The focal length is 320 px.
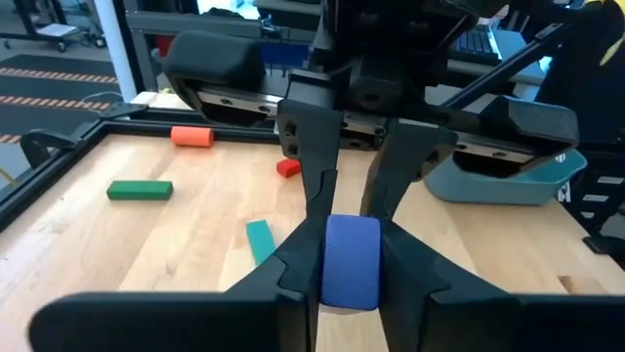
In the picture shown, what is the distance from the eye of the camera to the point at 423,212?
0.432 meters

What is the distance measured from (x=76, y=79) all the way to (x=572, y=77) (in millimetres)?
3520

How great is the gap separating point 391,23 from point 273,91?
0.063 m

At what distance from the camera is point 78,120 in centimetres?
225.0

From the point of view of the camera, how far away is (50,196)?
399 mm

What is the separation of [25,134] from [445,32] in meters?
0.562

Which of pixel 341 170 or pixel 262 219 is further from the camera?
pixel 341 170

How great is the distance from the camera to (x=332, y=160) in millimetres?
141

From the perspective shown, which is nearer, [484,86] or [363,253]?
[363,253]

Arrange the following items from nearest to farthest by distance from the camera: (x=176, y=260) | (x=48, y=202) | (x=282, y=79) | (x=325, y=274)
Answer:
(x=325, y=274), (x=282, y=79), (x=176, y=260), (x=48, y=202)

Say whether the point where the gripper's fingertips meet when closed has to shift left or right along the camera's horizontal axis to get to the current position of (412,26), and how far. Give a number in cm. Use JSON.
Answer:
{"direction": "right", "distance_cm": 3.0}

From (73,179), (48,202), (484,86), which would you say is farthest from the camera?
(484,86)

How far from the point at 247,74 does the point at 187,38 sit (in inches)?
1.23

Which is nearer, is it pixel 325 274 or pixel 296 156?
pixel 325 274

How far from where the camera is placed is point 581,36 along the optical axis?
1.519 ft

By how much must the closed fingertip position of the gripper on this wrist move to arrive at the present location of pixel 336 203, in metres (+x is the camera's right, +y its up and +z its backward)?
(0.019, -0.014, -0.323)

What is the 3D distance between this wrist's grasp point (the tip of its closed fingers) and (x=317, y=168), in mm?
41

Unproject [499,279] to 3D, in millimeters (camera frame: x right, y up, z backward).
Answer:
(207, -112, -351)

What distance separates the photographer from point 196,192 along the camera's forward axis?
429 millimetres

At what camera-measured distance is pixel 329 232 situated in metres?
0.088

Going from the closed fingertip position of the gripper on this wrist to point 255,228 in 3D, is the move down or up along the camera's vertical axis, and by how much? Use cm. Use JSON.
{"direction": "down", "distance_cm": 3.8}

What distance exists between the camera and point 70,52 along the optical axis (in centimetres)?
334.8

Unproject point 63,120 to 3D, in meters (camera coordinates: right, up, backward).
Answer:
(-1.795, 0.418, -2.237)

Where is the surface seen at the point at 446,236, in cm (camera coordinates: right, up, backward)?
(16.7, -7.2, -39.9)

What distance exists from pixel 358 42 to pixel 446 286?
4.57 inches

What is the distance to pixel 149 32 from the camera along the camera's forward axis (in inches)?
77.41
